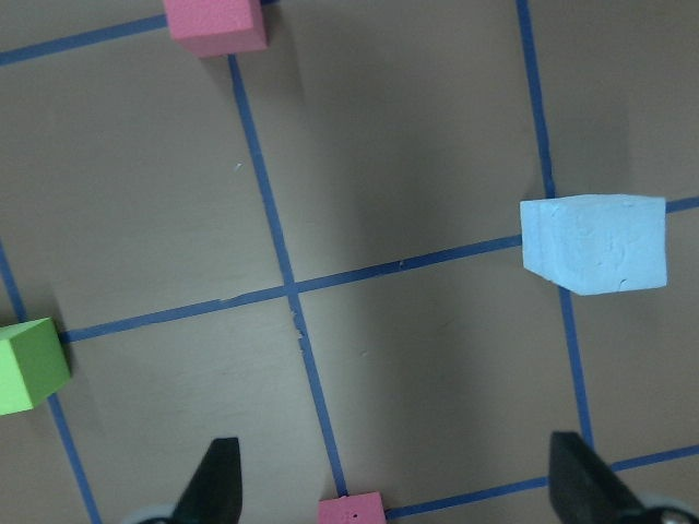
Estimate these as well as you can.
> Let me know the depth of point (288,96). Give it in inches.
17 in
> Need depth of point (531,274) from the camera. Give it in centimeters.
45 cm
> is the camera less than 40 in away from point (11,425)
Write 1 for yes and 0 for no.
1
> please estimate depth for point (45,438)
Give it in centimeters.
48 cm
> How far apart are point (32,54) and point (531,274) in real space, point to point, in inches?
18 in
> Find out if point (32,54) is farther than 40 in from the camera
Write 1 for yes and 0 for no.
0
